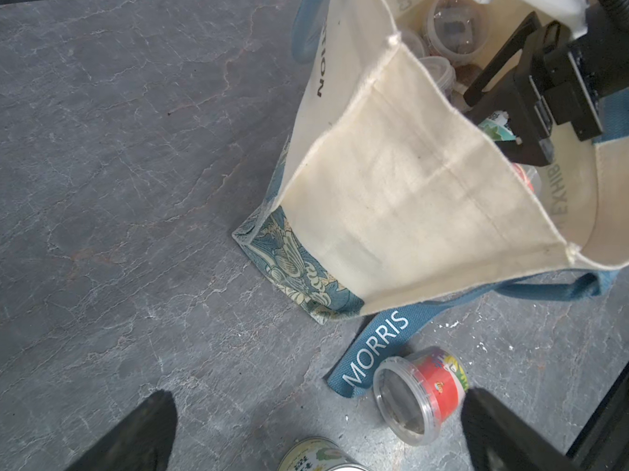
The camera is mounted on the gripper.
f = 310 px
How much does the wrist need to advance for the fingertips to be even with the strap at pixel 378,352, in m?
0.174 meters

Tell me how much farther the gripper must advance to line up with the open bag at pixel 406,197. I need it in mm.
91 millimeters

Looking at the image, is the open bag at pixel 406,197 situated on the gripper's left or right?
right

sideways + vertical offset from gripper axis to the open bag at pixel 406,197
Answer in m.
right by 0.046 meters; up by 0.027 meters

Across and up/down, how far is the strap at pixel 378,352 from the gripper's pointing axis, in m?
right by 0.062 meters; down by 0.167 meters

